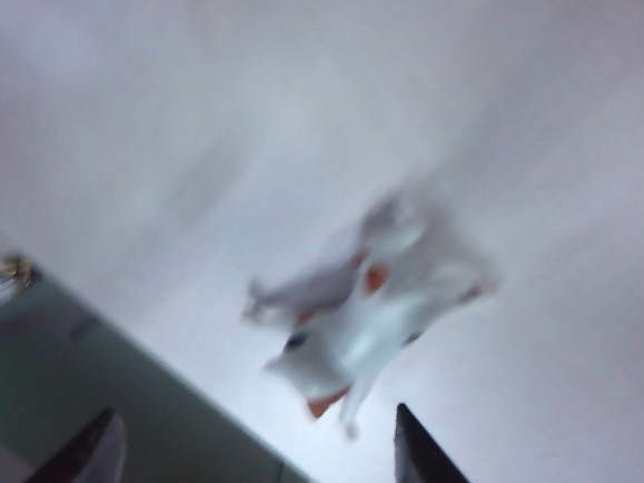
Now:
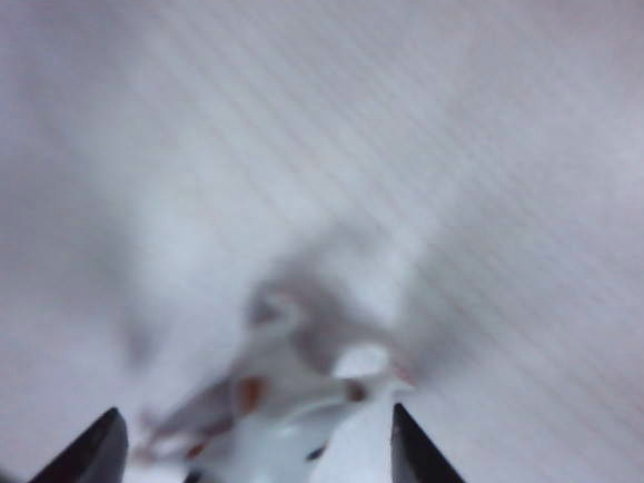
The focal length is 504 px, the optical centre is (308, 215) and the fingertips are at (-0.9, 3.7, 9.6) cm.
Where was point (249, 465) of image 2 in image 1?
[357, 334]
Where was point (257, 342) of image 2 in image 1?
[379, 239]
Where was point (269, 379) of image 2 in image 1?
[391, 270]
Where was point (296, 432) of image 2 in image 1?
[405, 316]
